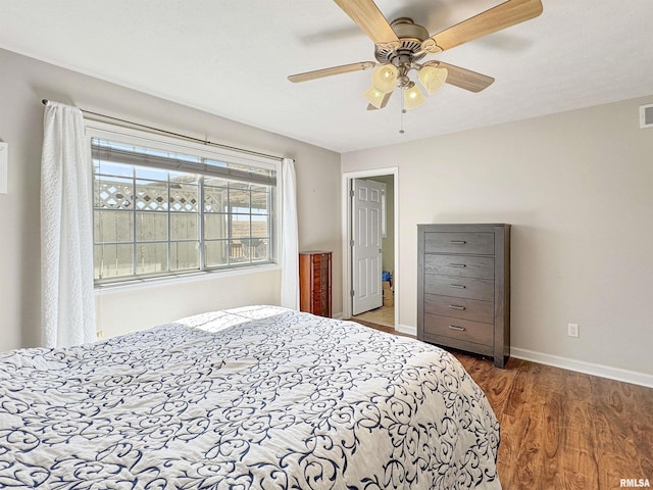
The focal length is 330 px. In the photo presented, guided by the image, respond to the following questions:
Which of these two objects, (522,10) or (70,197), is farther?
(70,197)

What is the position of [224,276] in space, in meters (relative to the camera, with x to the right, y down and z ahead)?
(-0.99, 0.30, 3.21)

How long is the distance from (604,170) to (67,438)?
3.81 metres

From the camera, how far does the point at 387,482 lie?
96 centimetres

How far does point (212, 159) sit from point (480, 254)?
8.86ft

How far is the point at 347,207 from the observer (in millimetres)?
4555

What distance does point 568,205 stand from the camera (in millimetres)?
2979

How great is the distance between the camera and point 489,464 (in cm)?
142

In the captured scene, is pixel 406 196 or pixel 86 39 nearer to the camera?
pixel 86 39

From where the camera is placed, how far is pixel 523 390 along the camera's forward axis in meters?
2.62

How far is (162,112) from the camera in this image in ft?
8.98

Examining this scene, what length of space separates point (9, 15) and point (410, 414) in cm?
267

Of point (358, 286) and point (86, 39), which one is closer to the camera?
point (86, 39)

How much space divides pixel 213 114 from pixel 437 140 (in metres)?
2.41

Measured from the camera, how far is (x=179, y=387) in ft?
3.92

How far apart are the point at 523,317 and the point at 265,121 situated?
10.6ft

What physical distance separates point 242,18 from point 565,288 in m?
3.34

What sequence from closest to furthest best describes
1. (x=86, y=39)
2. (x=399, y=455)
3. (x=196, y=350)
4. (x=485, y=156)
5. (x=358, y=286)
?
(x=399, y=455) → (x=196, y=350) → (x=86, y=39) → (x=485, y=156) → (x=358, y=286)

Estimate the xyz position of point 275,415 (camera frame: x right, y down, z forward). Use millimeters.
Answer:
(-154, 521, 1001)

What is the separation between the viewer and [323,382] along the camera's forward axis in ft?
4.01

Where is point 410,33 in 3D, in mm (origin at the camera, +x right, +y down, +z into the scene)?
(428, -1075, 1668)

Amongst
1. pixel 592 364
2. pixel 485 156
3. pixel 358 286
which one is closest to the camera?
pixel 592 364

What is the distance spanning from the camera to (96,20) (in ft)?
5.64
